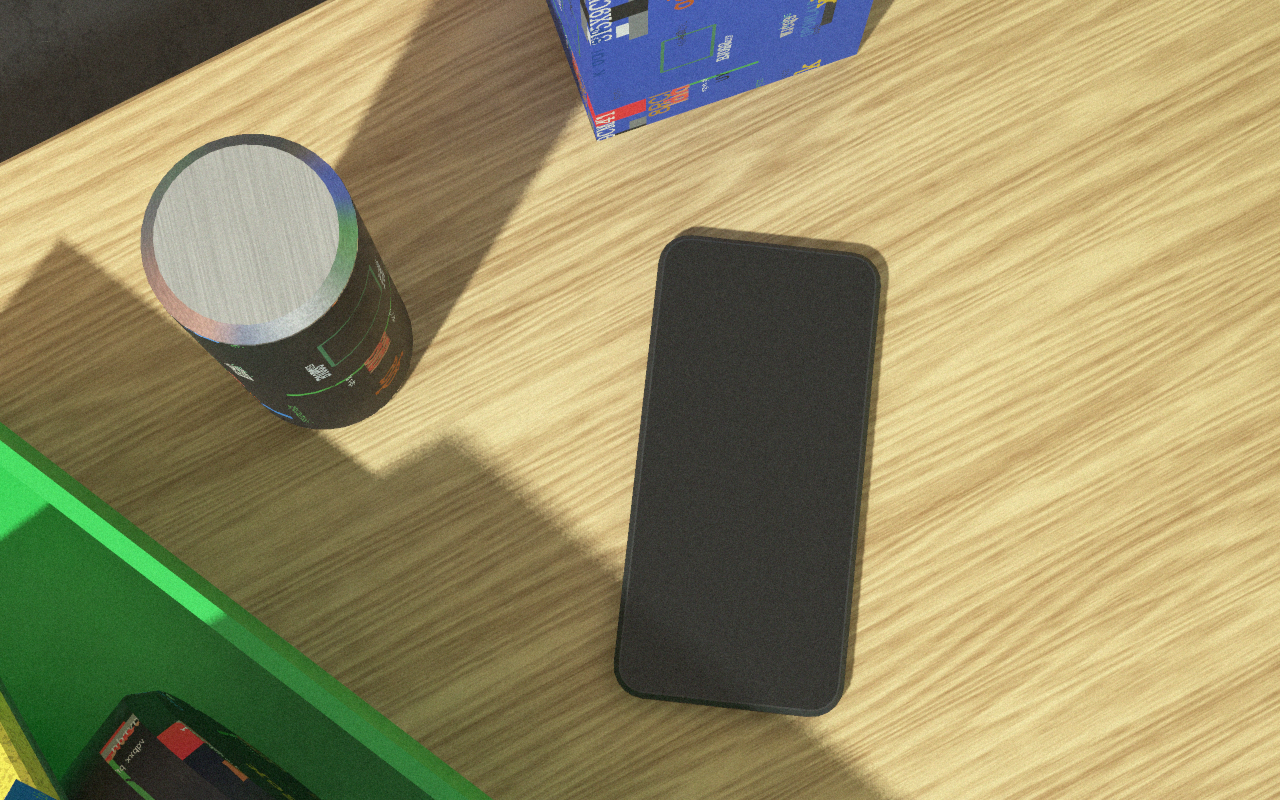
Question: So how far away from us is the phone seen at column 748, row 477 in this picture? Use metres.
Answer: 0.614

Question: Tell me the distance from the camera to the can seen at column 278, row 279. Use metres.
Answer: 0.496

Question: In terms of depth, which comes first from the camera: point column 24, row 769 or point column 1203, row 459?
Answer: point column 24, row 769

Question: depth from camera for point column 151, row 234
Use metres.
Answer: 0.498

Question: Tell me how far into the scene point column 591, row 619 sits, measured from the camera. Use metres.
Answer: 0.615

